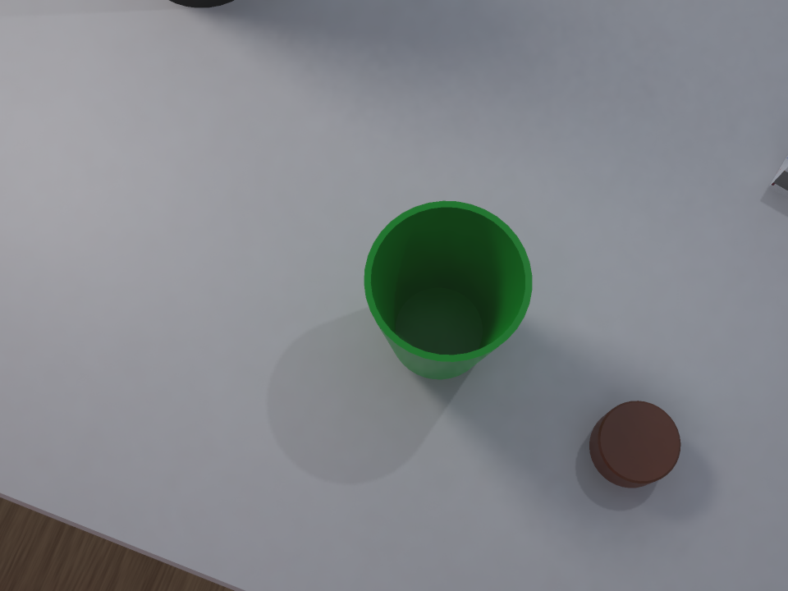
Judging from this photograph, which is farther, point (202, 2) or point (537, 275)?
point (202, 2)

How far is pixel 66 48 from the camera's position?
56.4 cm

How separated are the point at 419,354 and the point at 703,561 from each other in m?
0.19

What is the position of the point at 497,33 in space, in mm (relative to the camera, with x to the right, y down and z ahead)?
(59, -149, 567)

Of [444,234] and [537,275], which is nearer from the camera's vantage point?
[444,234]

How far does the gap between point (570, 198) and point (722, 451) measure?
0.15 metres

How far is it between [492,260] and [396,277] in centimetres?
4.8

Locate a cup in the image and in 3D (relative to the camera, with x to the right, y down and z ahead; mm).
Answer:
(446,286), at (28, -4, 519)

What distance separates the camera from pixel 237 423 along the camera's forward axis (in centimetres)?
50.4

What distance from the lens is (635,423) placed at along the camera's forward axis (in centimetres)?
48.1

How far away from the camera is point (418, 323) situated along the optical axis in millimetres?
515

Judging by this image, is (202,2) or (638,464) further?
(202,2)

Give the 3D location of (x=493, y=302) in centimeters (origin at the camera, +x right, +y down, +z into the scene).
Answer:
(4.9, 0.3, 48.8)

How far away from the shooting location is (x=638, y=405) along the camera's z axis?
48.3cm

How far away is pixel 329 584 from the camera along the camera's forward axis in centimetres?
48.3

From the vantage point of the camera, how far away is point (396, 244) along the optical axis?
0.45 meters

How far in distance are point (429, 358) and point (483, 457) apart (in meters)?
0.10

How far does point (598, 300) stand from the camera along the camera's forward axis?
52.3cm
